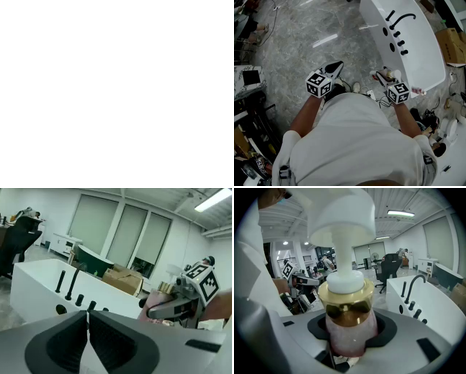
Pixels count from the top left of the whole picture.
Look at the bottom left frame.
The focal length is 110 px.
Operator: Is the bathtub at pixel column 40, row 289 out past 150 cm from the camera? Reply YES or NO.
Robot: NO.
Operator: distance camera point column 19, row 302
Robot: It's about 88.8 cm away.
Operator: Is point column 71, row 246 nearer the camera than point column 35, row 310 is? Reply YES or NO.
Robot: NO.
Operator: From this vantage point, how far off is point column 181, row 226?
Robot: It's 318.2 cm away.
Operator: Work out how far point column 26, row 300 is from the camera's viewpoint.
Robot: I'd estimate 85.7 cm.
Operator: Guess how far point column 19, row 261 is from the lens.
Robot: Around 102.6 cm.
Operator: Please tell me the depth of point column 155, row 286 as seen from the camera.
Robot: Roughly 378.2 cm from the viewpoint.
